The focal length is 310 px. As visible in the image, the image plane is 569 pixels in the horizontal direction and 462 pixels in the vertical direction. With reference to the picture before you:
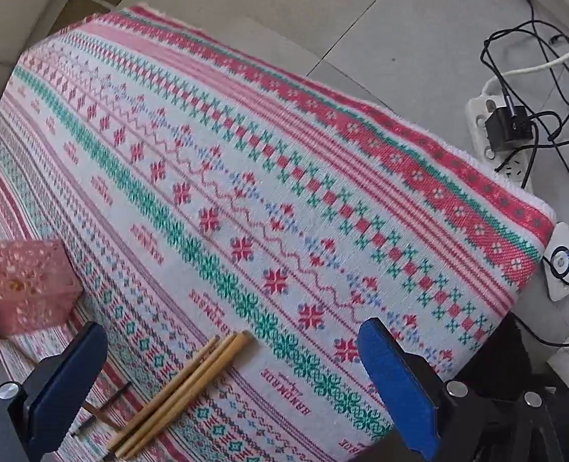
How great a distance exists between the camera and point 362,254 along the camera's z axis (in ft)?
0.508

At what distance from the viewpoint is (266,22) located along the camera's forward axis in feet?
1.434

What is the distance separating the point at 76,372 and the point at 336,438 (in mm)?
156

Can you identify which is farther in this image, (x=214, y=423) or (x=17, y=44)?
(x=17, y=44)

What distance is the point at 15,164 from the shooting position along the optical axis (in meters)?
0.296

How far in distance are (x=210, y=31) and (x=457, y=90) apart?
422 mm

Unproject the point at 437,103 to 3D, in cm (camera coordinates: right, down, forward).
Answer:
(20.9, -16.6, 35.8)

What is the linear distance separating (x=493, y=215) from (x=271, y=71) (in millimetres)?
160

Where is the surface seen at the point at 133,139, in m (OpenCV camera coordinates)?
(-0.112, -0.071, 0.210)

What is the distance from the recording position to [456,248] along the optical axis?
138 millimetres

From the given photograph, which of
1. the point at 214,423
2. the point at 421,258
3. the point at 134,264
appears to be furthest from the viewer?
the point at 134,264

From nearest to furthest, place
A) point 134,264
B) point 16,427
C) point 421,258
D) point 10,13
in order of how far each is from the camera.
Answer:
point 16,427, point 421,258, point 134,264, point 10,13

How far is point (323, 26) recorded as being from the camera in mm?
405

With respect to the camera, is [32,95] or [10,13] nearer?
[32,95]

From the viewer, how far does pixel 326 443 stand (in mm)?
162

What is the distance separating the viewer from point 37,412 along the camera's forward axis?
0.050m

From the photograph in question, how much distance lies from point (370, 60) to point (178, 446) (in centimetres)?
50.2

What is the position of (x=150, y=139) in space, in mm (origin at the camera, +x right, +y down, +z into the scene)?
(-94, -67, 204)

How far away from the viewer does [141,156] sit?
0.207m

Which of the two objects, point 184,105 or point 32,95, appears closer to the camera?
point 184,105

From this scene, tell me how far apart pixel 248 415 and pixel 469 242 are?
16.8 centimetres

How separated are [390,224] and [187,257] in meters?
0.125

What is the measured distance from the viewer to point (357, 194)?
0.505ft
